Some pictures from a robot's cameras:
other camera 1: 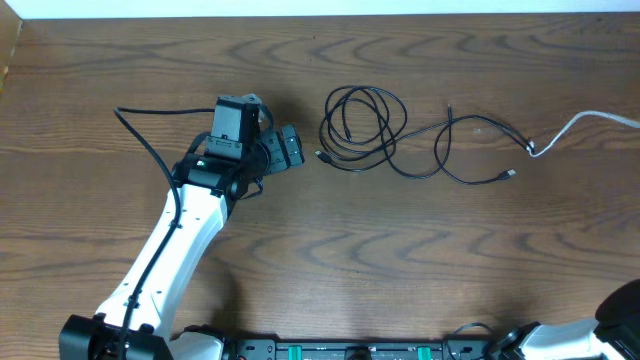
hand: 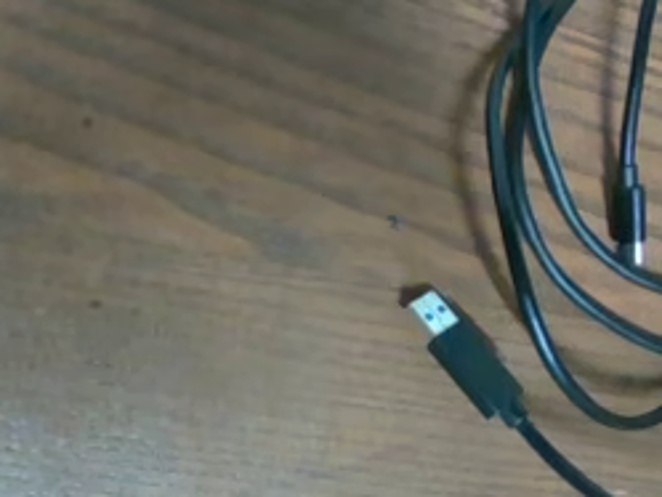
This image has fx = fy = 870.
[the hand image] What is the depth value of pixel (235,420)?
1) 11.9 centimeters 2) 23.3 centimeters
2)
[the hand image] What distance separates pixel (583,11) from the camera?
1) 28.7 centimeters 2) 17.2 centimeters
1)
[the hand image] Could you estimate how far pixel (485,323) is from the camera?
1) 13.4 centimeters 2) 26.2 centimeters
2)
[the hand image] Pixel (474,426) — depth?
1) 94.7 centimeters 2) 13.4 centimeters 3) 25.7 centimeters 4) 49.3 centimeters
3)
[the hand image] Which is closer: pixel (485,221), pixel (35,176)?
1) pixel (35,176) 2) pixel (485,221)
1)
